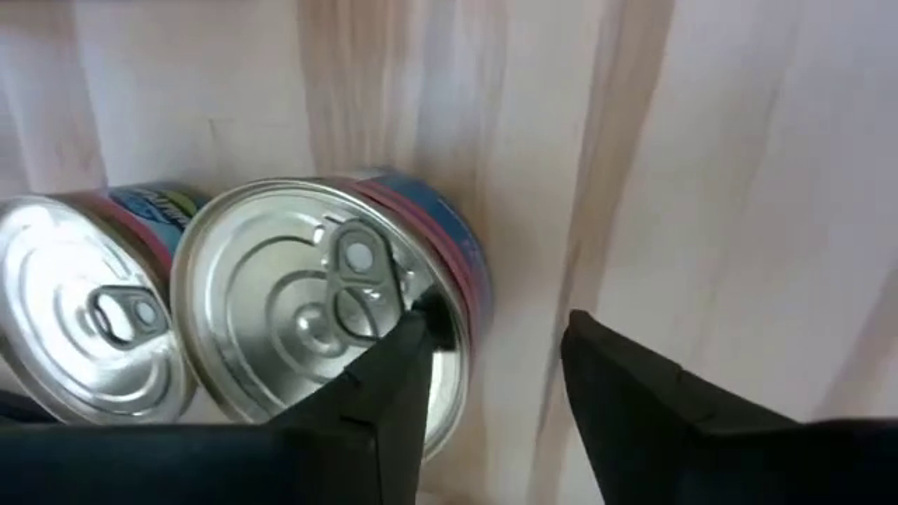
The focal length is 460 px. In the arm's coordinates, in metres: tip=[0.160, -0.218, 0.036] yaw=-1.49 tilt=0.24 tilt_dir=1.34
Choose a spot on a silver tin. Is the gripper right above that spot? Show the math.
Silver tin: at (254, 327)
Going straight down, the gripper lands at: (512, 286)
Offset right in the image ≈ -0.065 m
Offset up in the image ≈ -0.003 m
Image right, in the arm's axes = (cos(yaw), sin(yaw)) = (cos(-1.49), sin(-1.49)) = (0.081, -0.997)
Image up, in the arm's axes = (-sin(yaw), cos(yaw)) = (0.997, 0.081)
Move = offset right × image right + offset up × image up = -0.065 × (0.081, -0.997) + (-0.003) × (0.997, 0.081) = (-0.008, 0.065) m
Goal = tip + move = (0.160, -0.218) + (-0.008, 0.065) = (0.152, -0.153) m
Length of the move = √((-0.008)² + 0.065²) = 0.065 m
Lined up (within 0.02 m)? 0.065 ≥ 0.02, so no
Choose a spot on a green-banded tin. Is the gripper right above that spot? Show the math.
Green-banded tin: at (89, 243)
Going straight down, the gripper lands at: (512, 286)
Offset right in the image ≈ -0.116 m
Offset up in the image ≈ 0.018 m
Image right, in the arm's axes = (cos(yaw), sin(yaw)) = (cos(-1.49), sin(-1.49)) = (0.081, -0.997)
Image up, in the arm's axes = (-sin(yaw), cos(yaw)) = (0.997, 0.081)
Move = offset right × image right + offset up × image up = -0.116 × (0.081, -0.997) + 0.018 × (0.997, 0.081) = (0.009, 0.117) m
Goal = tip + move = (0.160, -0.218) + (0.009, 0.117) = (0.169, -0.101) m
Length of the move = √(0.009² + 0.117²) = 0.117 m
Lined up (within 0.02 m)? 0.117 ≥ 0.02, so no
